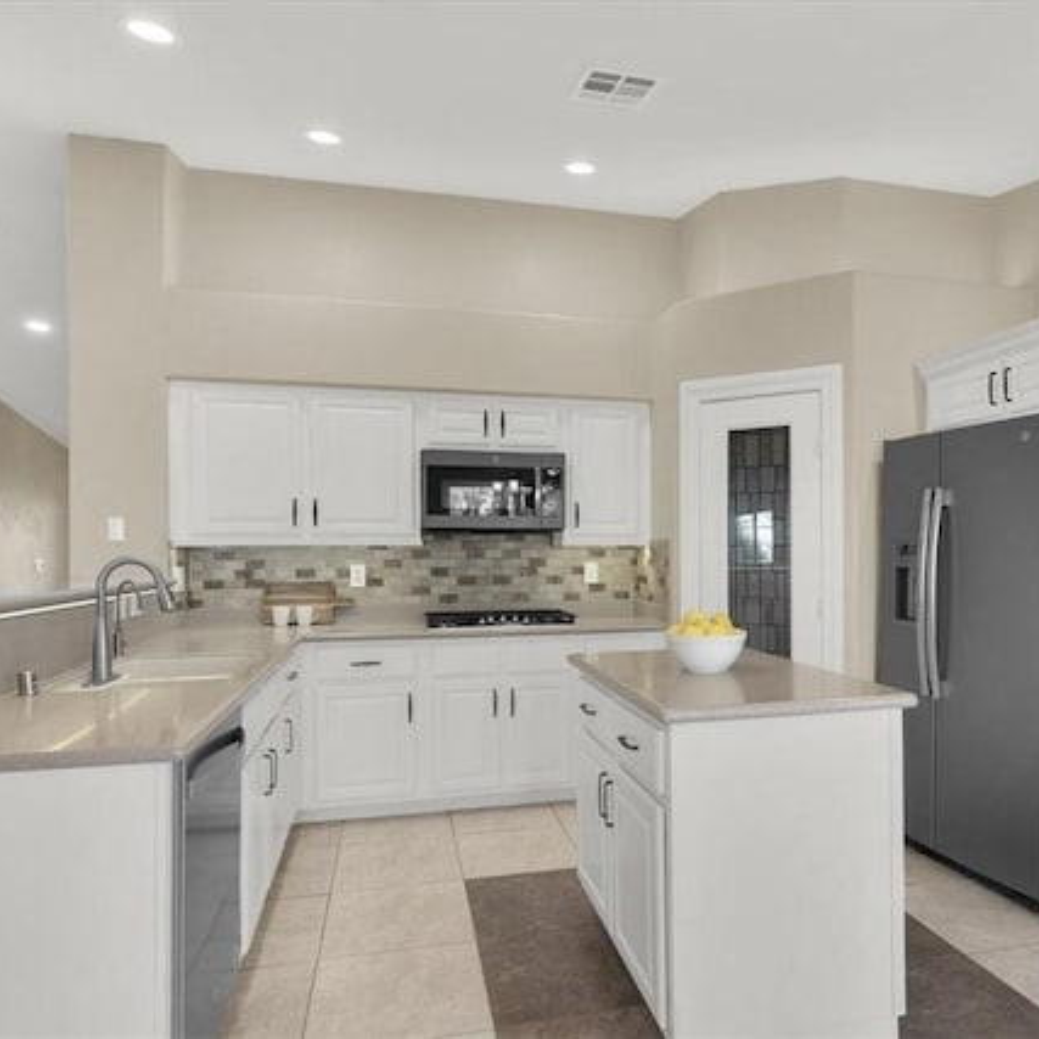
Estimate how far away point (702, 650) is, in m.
2.461
